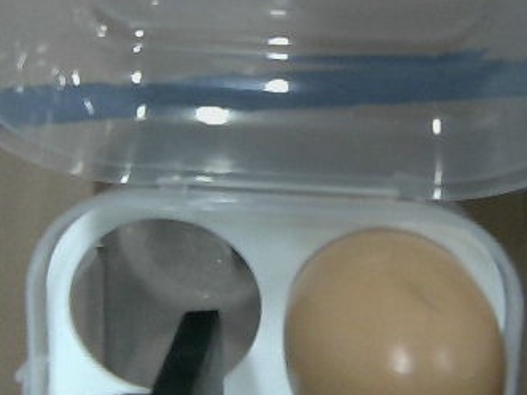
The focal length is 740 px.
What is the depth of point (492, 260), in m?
0.147
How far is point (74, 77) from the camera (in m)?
0.179
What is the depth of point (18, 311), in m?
0.190
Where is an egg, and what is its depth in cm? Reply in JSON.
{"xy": [394, 352], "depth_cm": 12.7}
